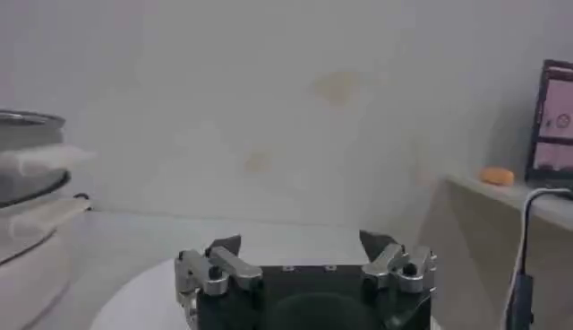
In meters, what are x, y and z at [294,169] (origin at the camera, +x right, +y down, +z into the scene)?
(0.012, 0.000, 0.656)

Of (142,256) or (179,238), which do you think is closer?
(142,256)

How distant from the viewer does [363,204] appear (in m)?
0.69

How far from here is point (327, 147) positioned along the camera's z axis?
65.1cm

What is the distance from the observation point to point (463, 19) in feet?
2.01

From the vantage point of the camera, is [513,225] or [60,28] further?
[513,225]

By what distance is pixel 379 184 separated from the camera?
67.8cm

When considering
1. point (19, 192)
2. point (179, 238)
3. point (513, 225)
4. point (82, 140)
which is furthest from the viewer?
point (513, 225)

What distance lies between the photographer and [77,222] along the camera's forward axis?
0.57 meters

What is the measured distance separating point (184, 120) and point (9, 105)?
352 millimetres

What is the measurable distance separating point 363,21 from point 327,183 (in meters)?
0.35

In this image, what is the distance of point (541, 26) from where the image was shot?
0.63 m

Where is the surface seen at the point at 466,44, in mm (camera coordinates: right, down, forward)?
(386, -269, 625)

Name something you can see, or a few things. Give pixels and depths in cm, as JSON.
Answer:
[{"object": "steamer", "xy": [27, 180], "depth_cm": 28.9}]

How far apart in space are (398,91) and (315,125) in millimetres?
196

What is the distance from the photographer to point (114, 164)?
62.7cm

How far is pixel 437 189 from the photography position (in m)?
0.69

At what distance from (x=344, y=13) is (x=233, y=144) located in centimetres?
35.6
